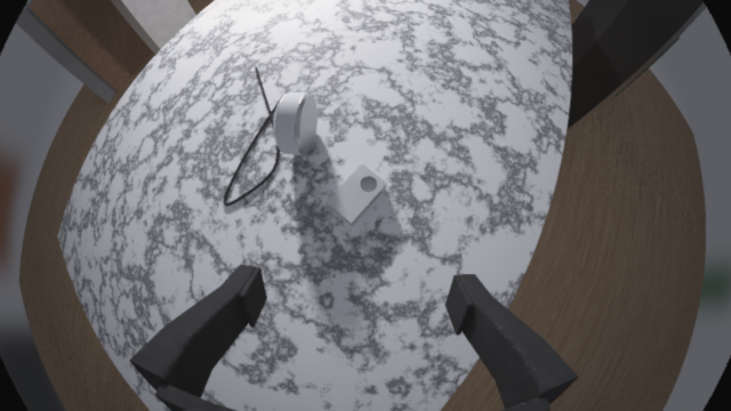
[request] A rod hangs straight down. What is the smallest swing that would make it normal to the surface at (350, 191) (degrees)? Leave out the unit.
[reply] 0
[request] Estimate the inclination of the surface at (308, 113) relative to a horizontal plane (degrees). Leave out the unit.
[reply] 90
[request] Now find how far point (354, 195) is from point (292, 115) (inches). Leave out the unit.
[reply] 5
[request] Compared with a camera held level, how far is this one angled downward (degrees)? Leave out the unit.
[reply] 77
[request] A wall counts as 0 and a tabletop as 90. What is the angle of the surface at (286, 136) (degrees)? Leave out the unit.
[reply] 36
